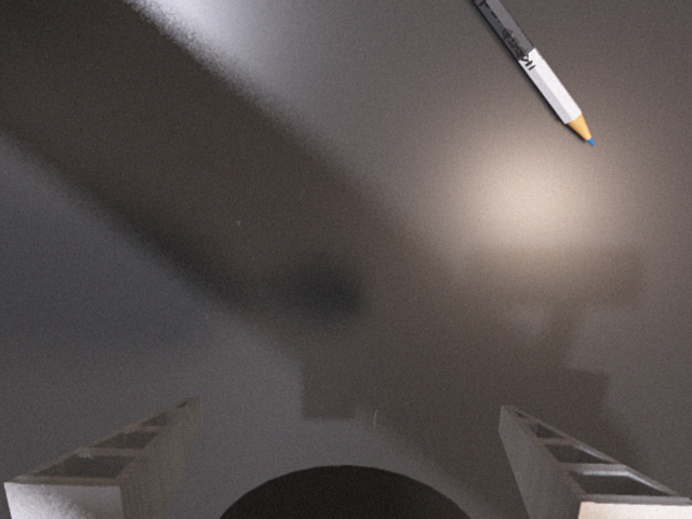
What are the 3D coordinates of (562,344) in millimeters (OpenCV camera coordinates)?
(116, 45, 233)

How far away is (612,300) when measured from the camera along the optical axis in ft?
0.742

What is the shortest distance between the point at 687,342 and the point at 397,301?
159mm

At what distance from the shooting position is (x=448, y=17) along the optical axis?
18.8 centimetres

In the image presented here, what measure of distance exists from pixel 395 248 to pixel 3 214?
189 mm

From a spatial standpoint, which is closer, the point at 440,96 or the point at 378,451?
the point at 440,96

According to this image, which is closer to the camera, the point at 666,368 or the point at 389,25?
the point at 389,25

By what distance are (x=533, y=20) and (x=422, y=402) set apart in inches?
7.67

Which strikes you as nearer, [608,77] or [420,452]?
[608,77]

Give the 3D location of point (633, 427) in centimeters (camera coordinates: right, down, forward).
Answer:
(16.4, 9.6, 24.9)

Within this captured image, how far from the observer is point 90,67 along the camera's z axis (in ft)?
0.627

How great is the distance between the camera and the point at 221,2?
18.5 centimetres

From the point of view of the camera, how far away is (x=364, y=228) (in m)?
0.213

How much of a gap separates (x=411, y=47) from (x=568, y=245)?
0.122 metres

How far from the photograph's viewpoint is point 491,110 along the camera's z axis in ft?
0.653

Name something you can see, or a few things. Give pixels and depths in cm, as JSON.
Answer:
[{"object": "pencil", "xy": [534, 65], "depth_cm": 18.6}]

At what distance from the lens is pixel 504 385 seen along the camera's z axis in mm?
239

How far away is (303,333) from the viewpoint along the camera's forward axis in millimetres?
229
